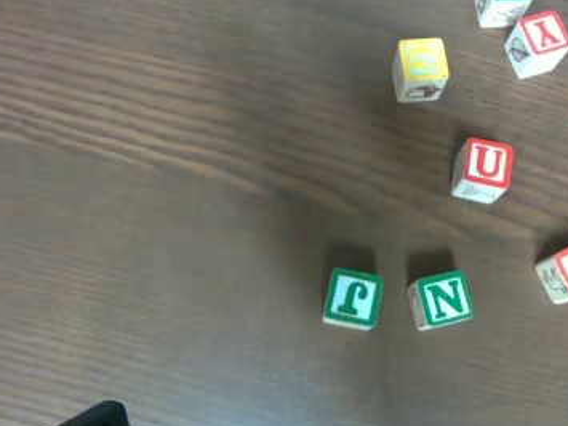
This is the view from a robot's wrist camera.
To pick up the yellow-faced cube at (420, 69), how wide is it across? Roughly 36 mm
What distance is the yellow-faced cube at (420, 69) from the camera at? Roughly 342 mm
